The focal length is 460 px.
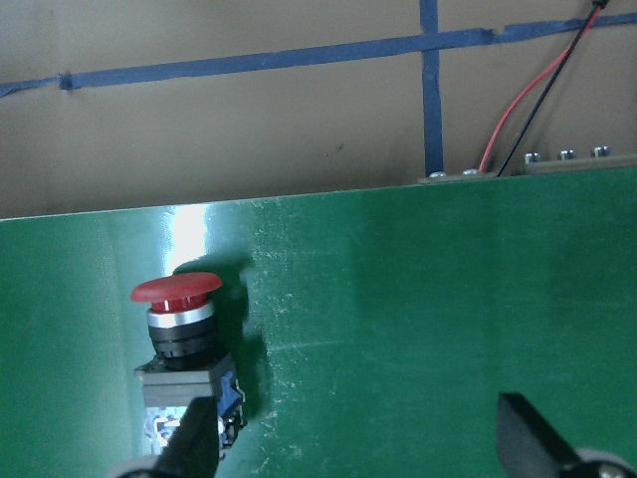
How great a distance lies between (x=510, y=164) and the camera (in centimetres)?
26.9

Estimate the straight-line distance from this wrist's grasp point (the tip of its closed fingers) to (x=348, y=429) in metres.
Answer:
0.066

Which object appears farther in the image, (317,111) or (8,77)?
(8,77)

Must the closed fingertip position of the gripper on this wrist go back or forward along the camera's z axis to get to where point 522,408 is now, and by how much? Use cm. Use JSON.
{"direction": "back", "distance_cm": 2.8}

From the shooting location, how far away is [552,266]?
0.201 metres

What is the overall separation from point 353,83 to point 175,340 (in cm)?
17.9

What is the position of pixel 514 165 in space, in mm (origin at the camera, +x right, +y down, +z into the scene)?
(112, -42, 268)

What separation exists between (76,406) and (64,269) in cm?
7.2

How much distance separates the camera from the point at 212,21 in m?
0.293

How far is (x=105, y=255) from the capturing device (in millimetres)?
235

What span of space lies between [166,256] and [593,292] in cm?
19.7

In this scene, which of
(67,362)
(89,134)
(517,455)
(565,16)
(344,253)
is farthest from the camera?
(89,134)

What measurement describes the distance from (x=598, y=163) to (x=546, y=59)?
98 mm

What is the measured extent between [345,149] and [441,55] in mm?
78

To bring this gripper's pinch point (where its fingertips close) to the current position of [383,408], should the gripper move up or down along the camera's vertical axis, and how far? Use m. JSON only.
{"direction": "down", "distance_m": 0.021}

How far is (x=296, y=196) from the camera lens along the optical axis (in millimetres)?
218

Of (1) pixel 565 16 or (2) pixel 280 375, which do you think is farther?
(1) pixel 565 16

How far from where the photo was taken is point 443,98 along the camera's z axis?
0.896ft

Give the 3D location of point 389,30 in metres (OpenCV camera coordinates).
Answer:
(0.041, -0.125, 0.277)

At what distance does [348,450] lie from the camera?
0.218 meters

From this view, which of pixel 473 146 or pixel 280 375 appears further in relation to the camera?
pixel 473 146

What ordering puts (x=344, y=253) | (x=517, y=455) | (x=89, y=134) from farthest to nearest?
1. (x=89, y=134)
2. (x=344, y=253)
3. (x=517, y=455)

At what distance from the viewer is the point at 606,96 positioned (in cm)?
25.9

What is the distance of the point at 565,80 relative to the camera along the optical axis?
0.262m

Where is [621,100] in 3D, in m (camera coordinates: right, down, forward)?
(0.169, -0.078, 0.258)

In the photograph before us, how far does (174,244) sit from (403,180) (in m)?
0.137

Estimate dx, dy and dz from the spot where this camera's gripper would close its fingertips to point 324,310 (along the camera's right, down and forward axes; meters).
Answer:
(-0.010, -0.024, 0.058)
